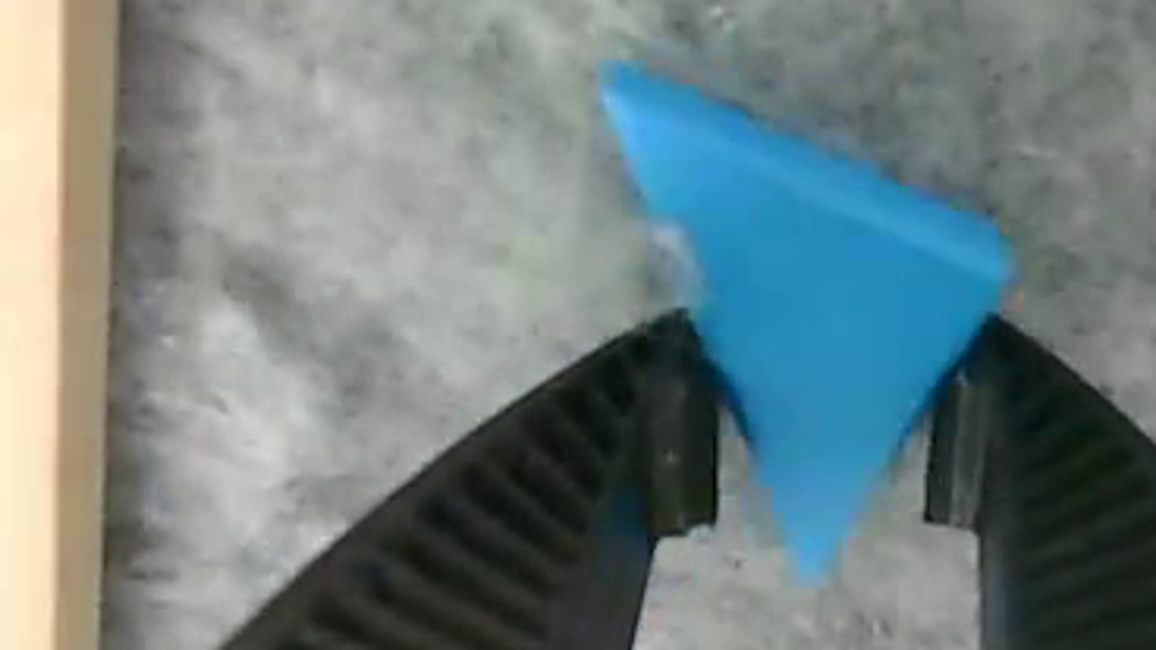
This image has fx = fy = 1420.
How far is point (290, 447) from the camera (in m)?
0.124
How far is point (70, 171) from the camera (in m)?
0.106
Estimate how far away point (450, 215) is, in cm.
11.6
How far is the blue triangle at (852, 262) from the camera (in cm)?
11.1
